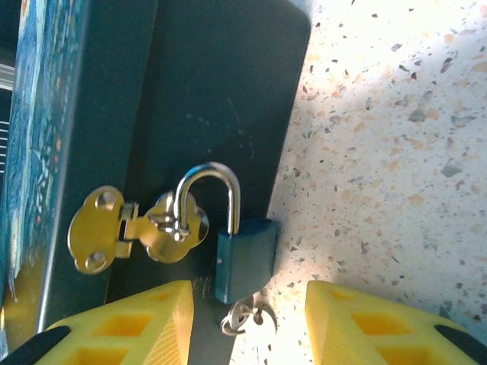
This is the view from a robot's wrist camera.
From the key at (245, 315) to the brass hasp at (137, 228): what is the 3D move in camera-relative left/right, up/down and forward/back? Use metres. Roughly is fine. Count right and down and forward as positive.
(-0.03, -0.04, -0.04)
Along the camera's axes, how far is it from the padlock at (245, 258) to the brass hasp at (137, 228) in each of left/right, up/down and forward/back? Use metres. Roughly is fine. Positive means right and down and forward.
(-0.03, -0.01, -0.02)
